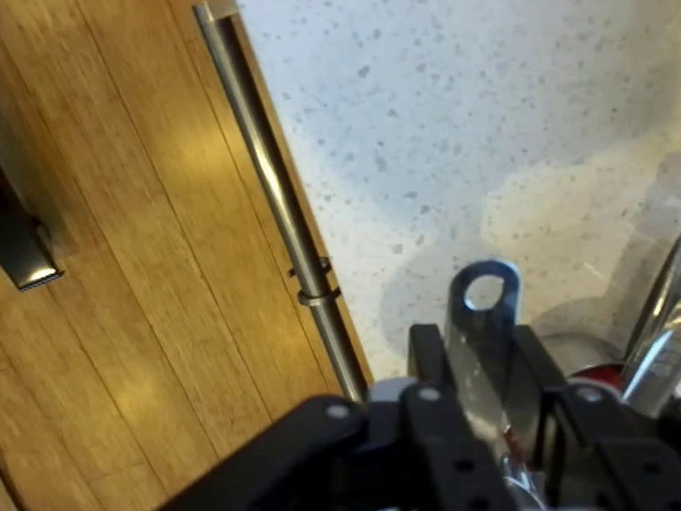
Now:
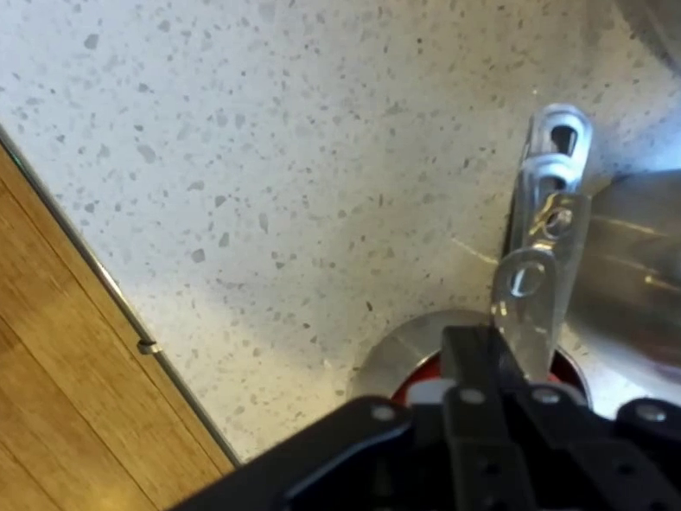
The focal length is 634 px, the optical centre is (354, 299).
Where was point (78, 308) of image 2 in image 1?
[162, 220]
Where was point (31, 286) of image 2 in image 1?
[124, 192]
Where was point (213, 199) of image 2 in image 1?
[420, 207]
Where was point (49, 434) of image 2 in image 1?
[115, 330]
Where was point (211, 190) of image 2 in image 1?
[420, 200]
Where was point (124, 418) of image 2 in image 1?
[184, 329]
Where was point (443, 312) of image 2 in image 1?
[575, 333]
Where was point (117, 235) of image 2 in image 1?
[342, 222]
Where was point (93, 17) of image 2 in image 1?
[369, 53]
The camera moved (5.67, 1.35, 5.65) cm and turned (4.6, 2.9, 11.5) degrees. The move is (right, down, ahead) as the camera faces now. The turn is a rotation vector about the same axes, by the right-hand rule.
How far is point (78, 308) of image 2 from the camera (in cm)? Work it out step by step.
Match in image 1: (162, 220)
Lens distortion: small
Corrected for the turn = (162, 220) rotated by (-4.6, -2.9, -11.5) degrees = (120, 314)
Shift in x = 120 - 78 = 42 px
Pixels from centre = 120 - 354 = -234 px
Depth = (focal length * move right - pixels from centre * move ahead) / shift = (634 * 5.67 - (-234) * 5.65) / 42 = (3594.78 - (-1322.1)) / 42 = 4916.88 / 42 = 117.1 cm
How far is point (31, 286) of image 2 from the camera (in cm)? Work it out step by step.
Match in image 1: (124, 192)
Lens distortion: small
Corrected for the turn = (124, 192) rotated by (-4.6, -2.9, -11.5) degrees = (77, 293)
Shift in x = 77 - 31 = 46 px
Pixels from centre = 77 - 354 = -277 px
Depth = (focal length * move right - pixels from centre * move ahead) / shift = (634 * 5.67 - (-277) * 5.65) / 46 = (3594.78 - (-1565.05)) / 46 = 5159.83 / 46 = 112.2 cm
